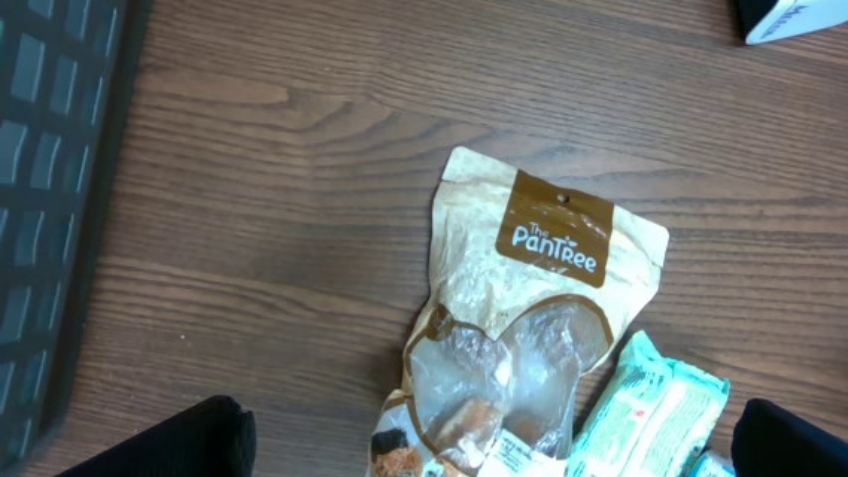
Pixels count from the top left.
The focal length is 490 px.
[request] To push the white barcode scanner at (x=783, y=9) toward the gripper, which side of it should your hand go on, right or left, as seen from the camera?
[reply] Right
[request] When the white barcode scanner at (x=783, y=9) is dragged toward the photo's centre, which side of it trails, right or left?
[reply] Right
